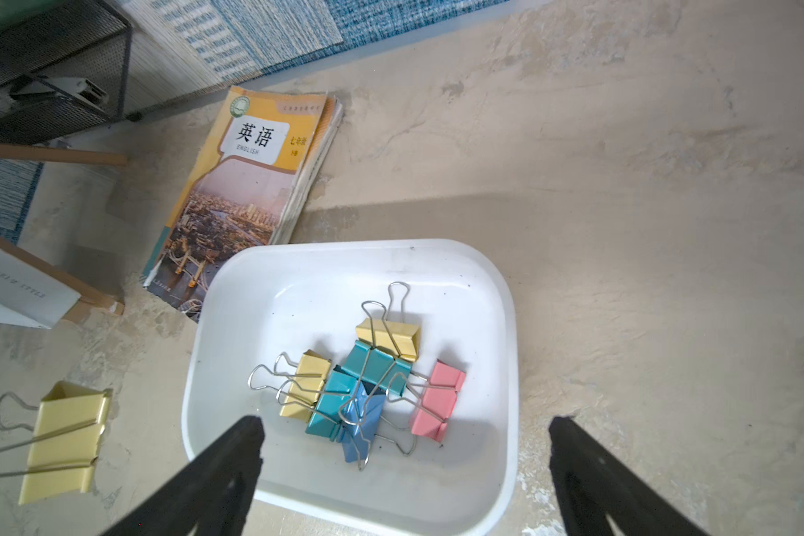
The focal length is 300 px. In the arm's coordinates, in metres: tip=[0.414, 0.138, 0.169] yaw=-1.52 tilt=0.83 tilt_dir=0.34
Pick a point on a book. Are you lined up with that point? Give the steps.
Book: at (262, 153)
Where the gripper would land if lowered straight down: (466, 400)
Offset right in the picture: about -0.218 m
Offset up in the picture: about 0.243 m
Picture right, in the arm's axes = (cos(yaw), sin(yaw)) = (cos(-1.52), sin(-1.52)) = (0.051, -0.999)
Picture up, in the arm's axes = (-sin(yaw), cos(yaw)) = (0.999, 0.051)
Move = offset right * picture right + offset up * picture up = -0.218 * (0.051, -0.999) + 0.243 * (0.999, 0.051) = (0.232, 0.230) m
Target = tip + move = (0.414, 0.138) + (0.232, 0.230) = (0.646, 0.368) m
Distance to move = sqrt(0.232^2 + 0.230^2) = 0.327 m
Lined up (within 0.02 m)? 0.327 >= 0.02, so no
